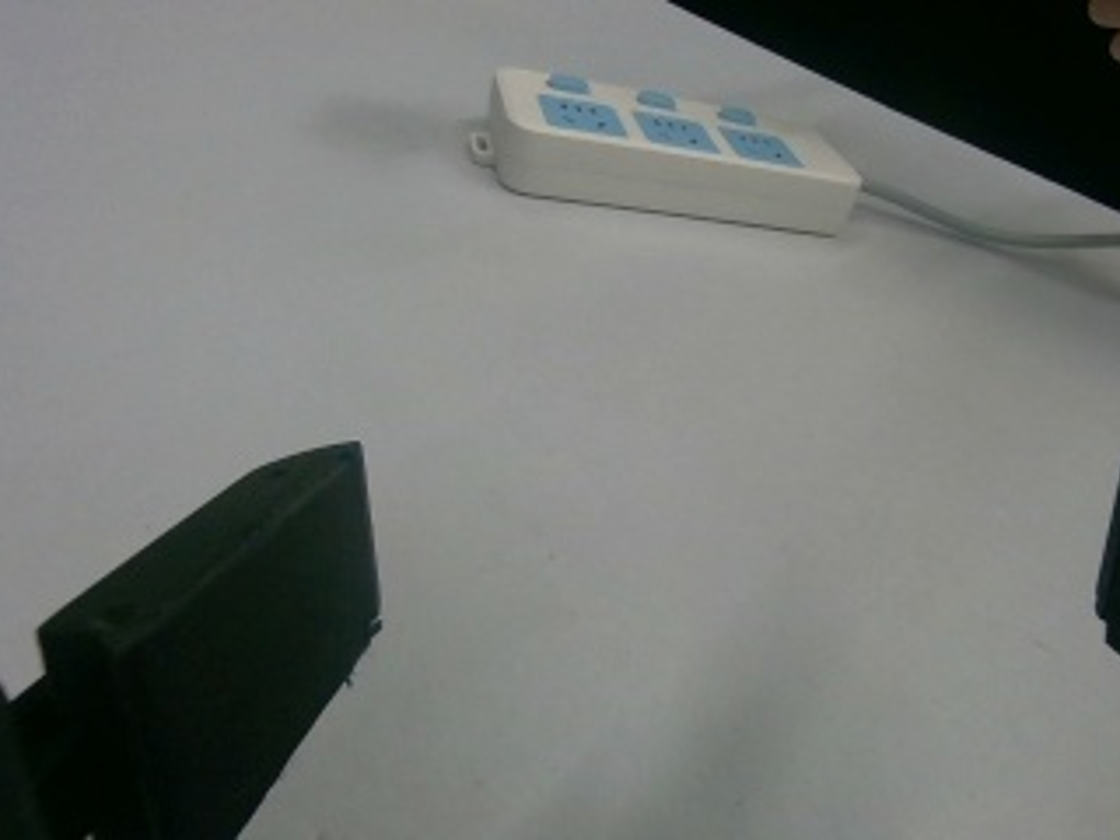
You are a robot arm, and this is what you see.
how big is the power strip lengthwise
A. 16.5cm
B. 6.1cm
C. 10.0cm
A
